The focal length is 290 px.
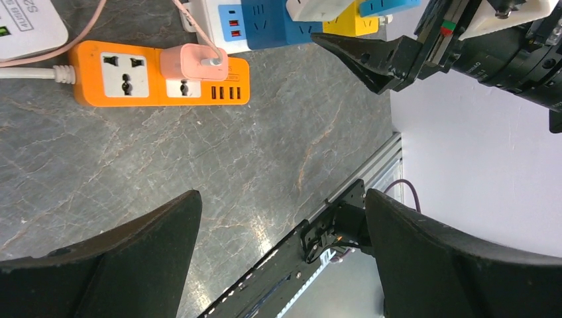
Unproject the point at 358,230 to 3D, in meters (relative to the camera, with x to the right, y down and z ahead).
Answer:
(0.126, 0.122, 0.492)

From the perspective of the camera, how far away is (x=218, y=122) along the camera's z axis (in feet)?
1.096

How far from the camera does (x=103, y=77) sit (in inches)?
8.57

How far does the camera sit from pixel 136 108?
0.875 feet

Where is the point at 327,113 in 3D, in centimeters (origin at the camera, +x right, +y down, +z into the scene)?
(7.1, -7.8, 48.6)

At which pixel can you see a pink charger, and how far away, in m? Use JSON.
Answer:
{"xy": [193, 61], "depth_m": 0.224}

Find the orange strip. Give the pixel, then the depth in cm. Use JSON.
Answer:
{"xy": [120, 73], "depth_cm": 22.5}

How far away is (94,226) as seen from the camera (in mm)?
258

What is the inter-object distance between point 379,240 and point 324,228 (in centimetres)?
40.4

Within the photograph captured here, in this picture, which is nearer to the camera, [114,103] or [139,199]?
[114,103]

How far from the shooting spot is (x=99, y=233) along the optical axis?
0.261m

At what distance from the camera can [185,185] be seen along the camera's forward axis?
0.317 meters

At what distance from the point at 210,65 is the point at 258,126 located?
16.5 centimetres

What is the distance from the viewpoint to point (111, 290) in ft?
0.239

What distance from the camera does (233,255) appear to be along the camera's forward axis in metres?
0.385

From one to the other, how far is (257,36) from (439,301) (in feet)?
0.921

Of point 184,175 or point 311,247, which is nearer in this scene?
point 184,175

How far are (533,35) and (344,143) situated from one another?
0.372 metres

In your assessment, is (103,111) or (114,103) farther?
(103,111)
